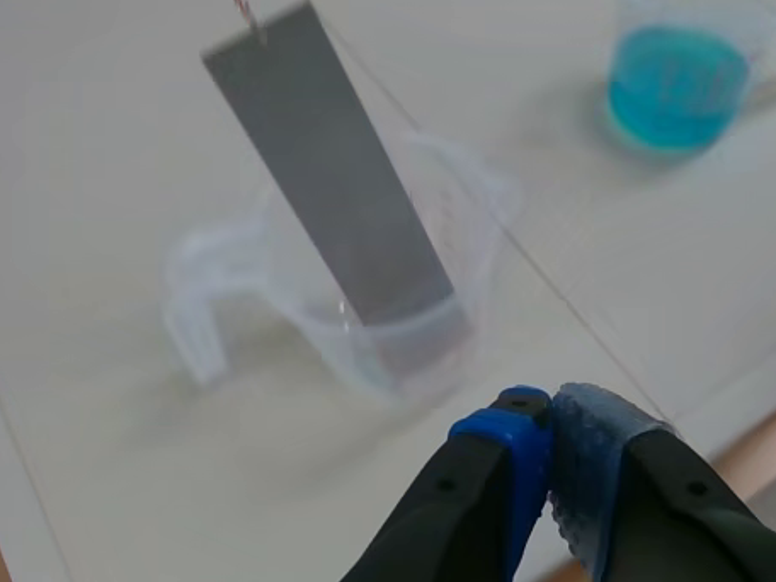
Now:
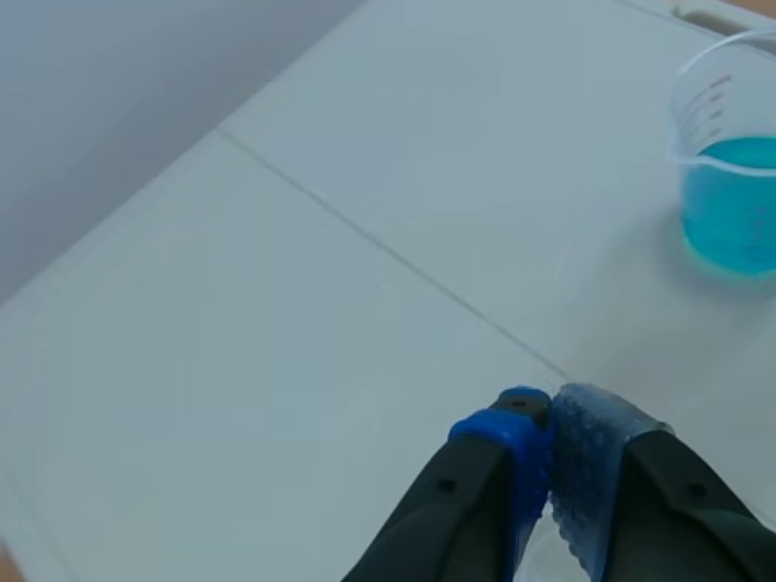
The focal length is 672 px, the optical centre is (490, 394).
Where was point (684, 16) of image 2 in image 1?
out of view
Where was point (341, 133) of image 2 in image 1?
out of view
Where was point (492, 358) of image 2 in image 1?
[405, 157]
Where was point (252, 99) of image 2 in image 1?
out of view
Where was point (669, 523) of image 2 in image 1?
on the gripper
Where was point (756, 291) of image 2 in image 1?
[655, 163]
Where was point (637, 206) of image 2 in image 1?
[577, 69]
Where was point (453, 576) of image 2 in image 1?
on the gripper
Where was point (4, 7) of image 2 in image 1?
out of view
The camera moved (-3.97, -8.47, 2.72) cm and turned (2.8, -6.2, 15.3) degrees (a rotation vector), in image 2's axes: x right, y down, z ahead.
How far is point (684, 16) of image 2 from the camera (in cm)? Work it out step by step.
In image 1: out of view, so can't triangulate
Depth ≈ 47.7 cm
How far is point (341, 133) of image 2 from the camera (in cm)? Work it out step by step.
In image 1: out of view, so can't triangulate
Depth ≈ 47.1 cm
